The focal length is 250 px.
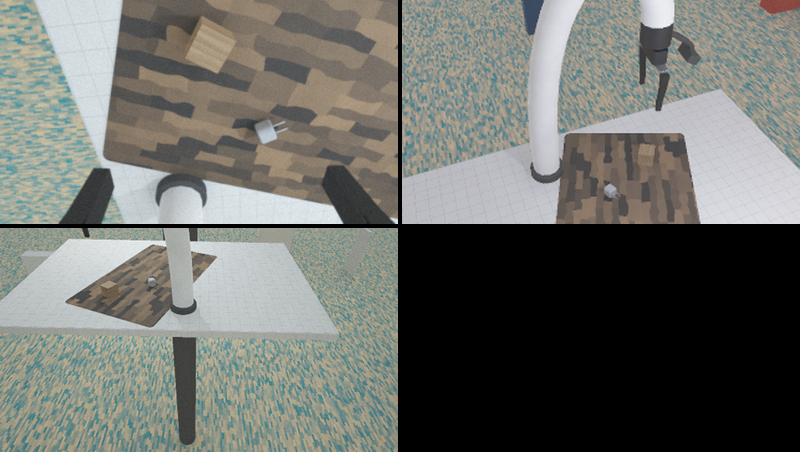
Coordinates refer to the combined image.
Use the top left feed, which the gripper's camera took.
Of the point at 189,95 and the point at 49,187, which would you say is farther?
the point at 49,187

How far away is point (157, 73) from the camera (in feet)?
1.105

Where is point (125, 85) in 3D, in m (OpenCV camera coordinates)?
(-0.101, -0.037, 0.345)

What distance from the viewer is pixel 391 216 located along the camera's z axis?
50.3 cm

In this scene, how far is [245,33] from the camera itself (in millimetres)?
311

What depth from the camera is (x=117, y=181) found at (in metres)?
0.443

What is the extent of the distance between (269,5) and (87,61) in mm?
234

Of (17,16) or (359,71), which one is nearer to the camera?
(359,71)

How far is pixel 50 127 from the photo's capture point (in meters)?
1.435

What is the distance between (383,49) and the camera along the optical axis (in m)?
0.324

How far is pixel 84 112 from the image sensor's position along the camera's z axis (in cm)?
36.9

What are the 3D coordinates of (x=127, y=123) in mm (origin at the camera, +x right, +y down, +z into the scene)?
(-107, 17, 378)

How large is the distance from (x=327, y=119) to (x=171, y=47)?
251mm

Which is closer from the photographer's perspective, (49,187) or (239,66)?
(239,66)

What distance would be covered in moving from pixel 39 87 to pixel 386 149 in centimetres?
144.2

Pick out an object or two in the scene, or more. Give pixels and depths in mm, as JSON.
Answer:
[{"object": "plug", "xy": [268, 130], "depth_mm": 356}, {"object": "cube", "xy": [209, 45], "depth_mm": 276}]

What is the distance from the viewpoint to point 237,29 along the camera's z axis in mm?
308

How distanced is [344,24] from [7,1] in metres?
1.316
